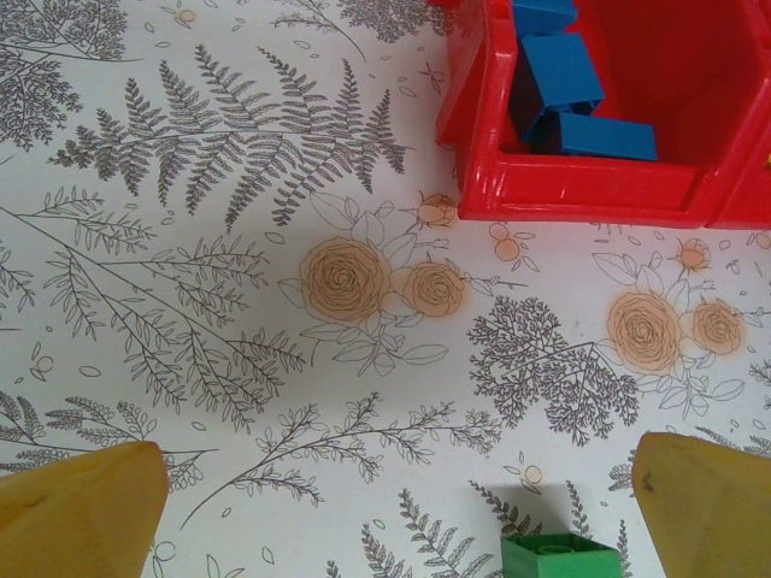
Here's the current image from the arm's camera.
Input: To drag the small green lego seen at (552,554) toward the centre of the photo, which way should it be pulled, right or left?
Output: Left.
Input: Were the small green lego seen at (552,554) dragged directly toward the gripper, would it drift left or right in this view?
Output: Left.
